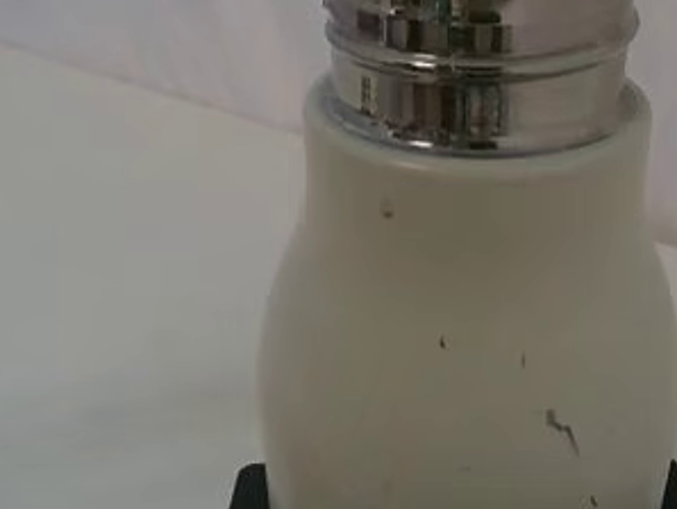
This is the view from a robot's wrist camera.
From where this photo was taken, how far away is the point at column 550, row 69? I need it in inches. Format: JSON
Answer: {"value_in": 4.2}
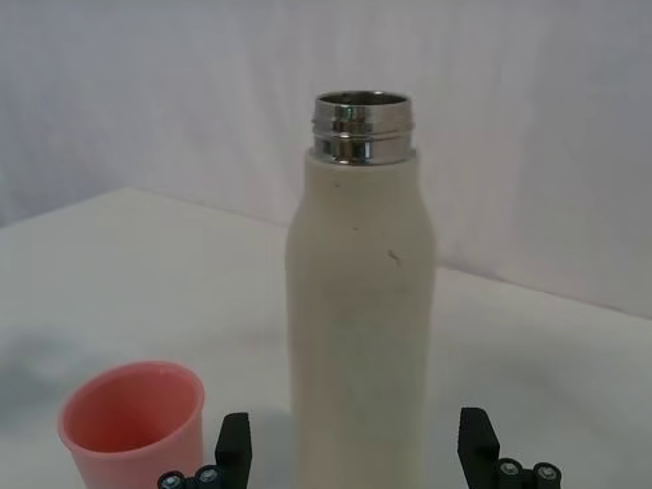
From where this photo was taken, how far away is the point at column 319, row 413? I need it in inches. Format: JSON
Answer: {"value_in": 9.3}
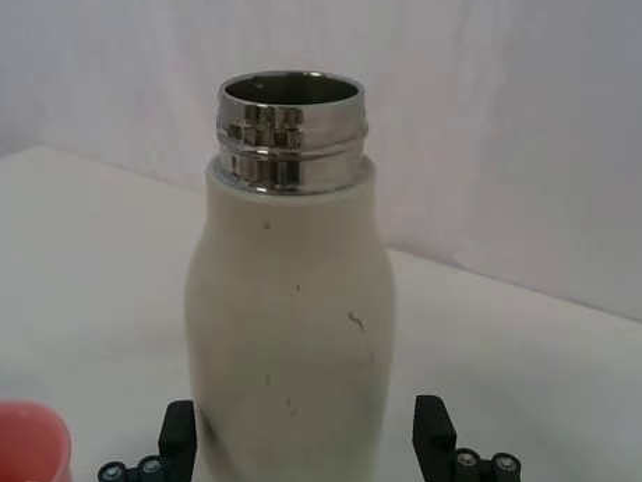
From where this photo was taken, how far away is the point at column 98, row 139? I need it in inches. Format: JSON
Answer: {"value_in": 26.2}
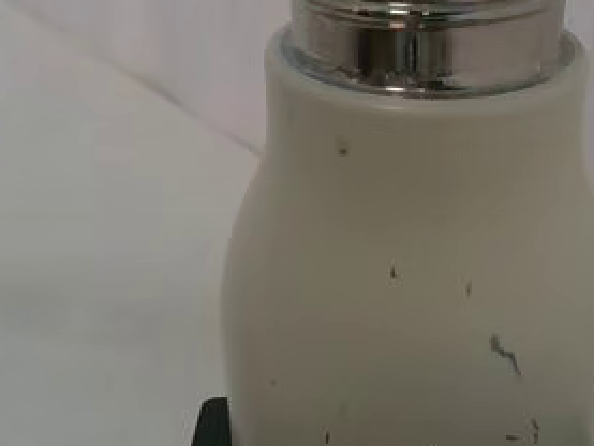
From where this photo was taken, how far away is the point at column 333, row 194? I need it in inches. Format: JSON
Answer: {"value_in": 4.7}
